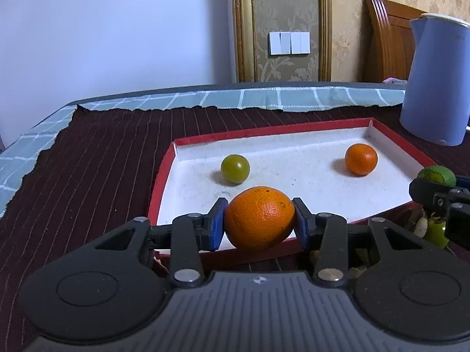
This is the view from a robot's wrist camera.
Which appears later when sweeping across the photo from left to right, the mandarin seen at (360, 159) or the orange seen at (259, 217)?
The mandarin.
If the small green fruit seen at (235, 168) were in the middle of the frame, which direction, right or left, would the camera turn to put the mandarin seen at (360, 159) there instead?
Right.
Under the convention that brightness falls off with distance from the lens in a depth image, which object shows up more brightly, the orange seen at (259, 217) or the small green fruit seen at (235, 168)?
The orange.
